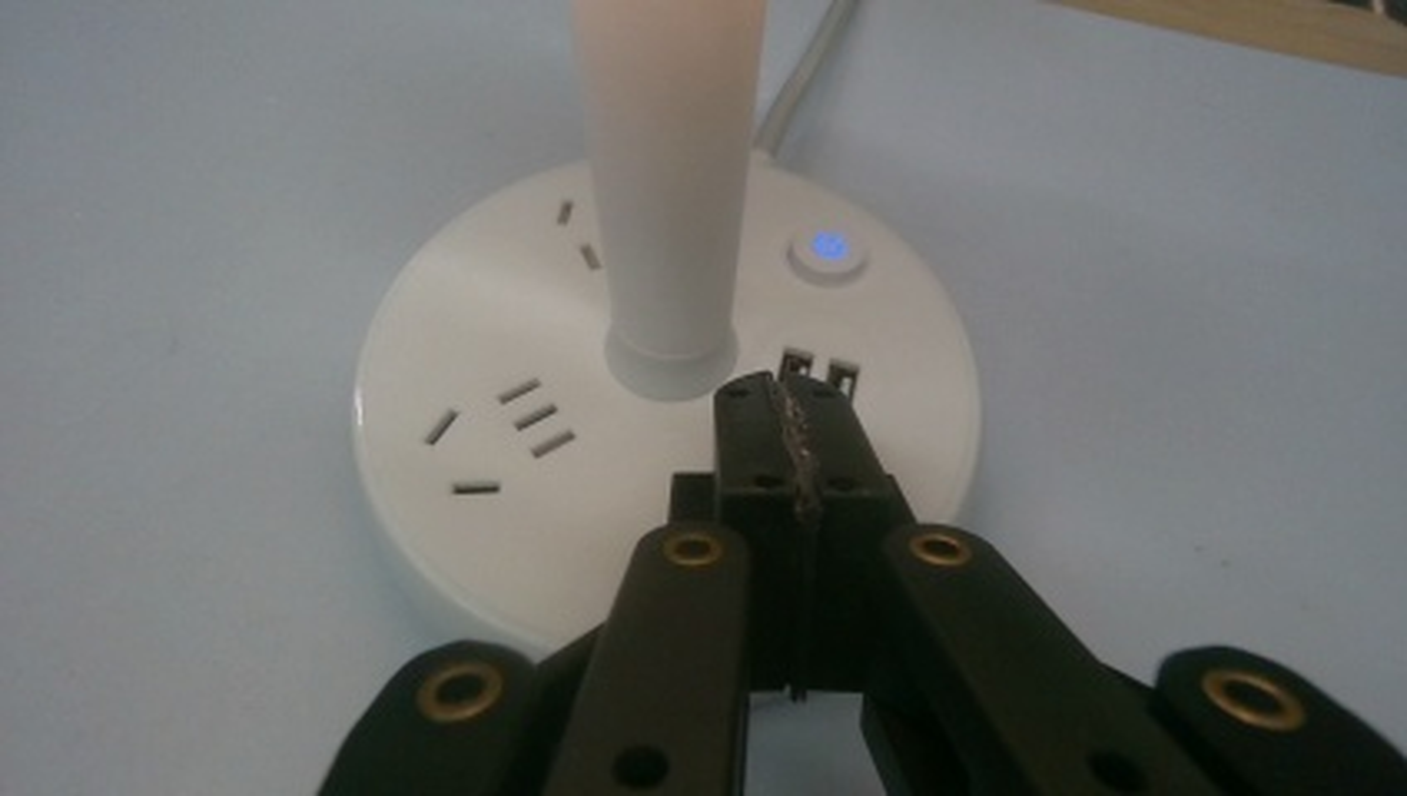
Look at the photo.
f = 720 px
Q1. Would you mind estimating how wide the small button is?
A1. approximately 0.6in

